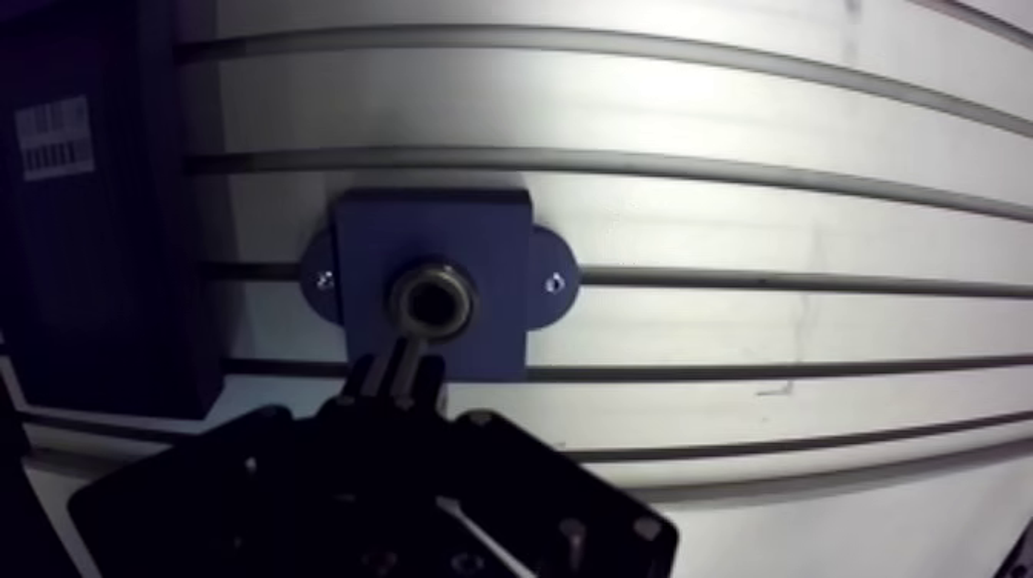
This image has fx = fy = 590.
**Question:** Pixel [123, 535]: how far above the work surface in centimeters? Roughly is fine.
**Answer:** 17 centimetres

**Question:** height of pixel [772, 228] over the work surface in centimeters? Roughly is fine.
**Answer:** 0 centimetres

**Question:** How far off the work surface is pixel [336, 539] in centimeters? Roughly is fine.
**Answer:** 17 centimetres

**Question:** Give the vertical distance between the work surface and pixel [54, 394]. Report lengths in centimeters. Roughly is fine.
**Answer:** 3 centimetres

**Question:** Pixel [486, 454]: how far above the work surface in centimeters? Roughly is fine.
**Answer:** 14 centimetres

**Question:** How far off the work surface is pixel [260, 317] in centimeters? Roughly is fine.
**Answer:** 0 centimetres

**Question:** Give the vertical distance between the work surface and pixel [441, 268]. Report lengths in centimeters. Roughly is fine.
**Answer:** 3 centimetres

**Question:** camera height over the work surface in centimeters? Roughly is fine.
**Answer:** 24 centimetres

